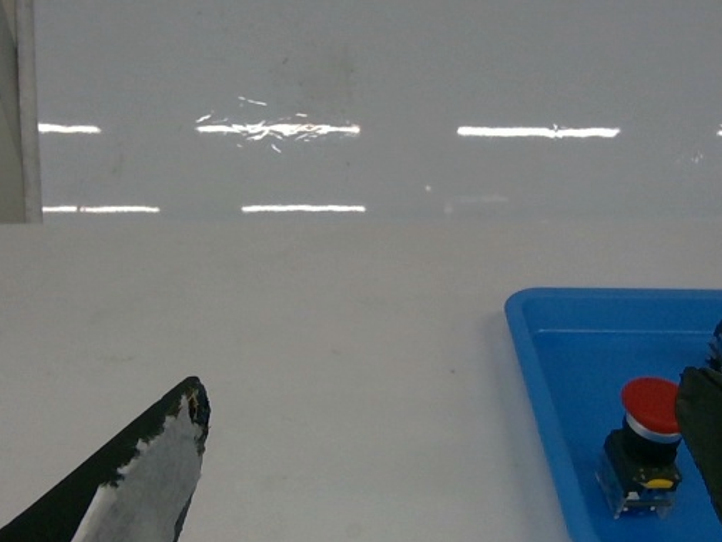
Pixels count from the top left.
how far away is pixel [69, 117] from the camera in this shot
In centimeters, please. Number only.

67

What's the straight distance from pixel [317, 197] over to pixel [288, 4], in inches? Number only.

8

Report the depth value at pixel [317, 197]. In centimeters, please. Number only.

69

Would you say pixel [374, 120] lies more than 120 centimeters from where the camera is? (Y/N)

N

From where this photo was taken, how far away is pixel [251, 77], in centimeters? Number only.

66

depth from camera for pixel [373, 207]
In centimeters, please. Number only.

69

